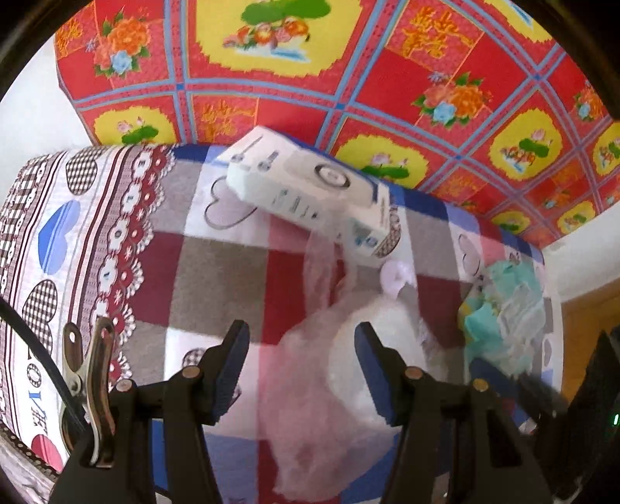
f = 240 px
> i need the depth for the round white container at pixel <396, 335>
Measure in metres.
0.177 m
> The thin pink plastic bag at pixel <310, 419> closer than 0.08 m to the lens? (yes/no)
no
> How far does the camera sit from the stiff white cardboard box at pixel <306, 196> (metres)?
0.169 m
> How far apart, point to point, are pixel <325, 413> and the stiff white cardboard box at pixel <306, 196> (metres)?
0.170 m
> How far is the round white container at pixel <396, 335> located from the thin pink plastic bag at pixel <310, 419> (metres)?
0.098 m
> Please give distance of pixel <440, 128> from pixel <309, 109>. Measure in metres.
0.132 m
> If I'm looking through this camera, how far away is pixel <113, 241> (metres)?
0.168 m
